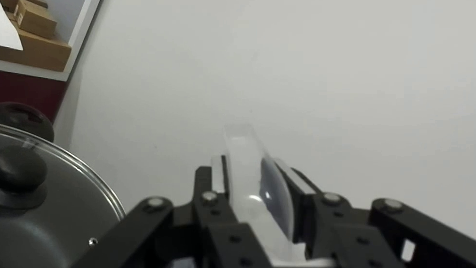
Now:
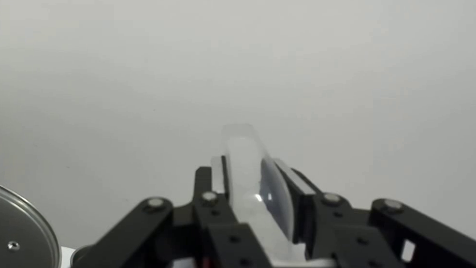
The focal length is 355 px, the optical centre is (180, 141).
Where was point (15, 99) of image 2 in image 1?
[120, 72]
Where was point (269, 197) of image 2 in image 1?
moved
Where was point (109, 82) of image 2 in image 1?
[209, 74]
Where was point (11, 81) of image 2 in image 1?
[120, 55]
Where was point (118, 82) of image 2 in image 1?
[218, 75]
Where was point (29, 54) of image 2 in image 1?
[141, 32]
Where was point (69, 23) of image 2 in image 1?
[183, 7]
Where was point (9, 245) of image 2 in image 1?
[89, 240]
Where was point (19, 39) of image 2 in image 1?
[134, 16]
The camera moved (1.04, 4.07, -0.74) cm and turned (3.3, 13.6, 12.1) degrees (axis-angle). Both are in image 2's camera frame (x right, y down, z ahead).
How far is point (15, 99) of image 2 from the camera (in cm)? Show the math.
In image 1: (120, 72)
Lens distortion: small
Corrected for the turn = (120, 72) rotated by (-3.3, -13.6, -12.1) degrees = (17, 113)
Parallax in y = 113 - 99 = 14 px
Pixels from centre = 113 - 141 = -28 px
Depth = (focal length × move down - pixels from centre × move ahead) / parallax = (355 × 4.07 - (-28) × (-0.74)) / 14 = (1444.85 - 20.72) / 14 = 1424.13 / 14 = 101.7 cm
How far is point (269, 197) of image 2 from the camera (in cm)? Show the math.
In image 1: it moved, so can't triangulate
Estimated depth ≈ 15.6 cm
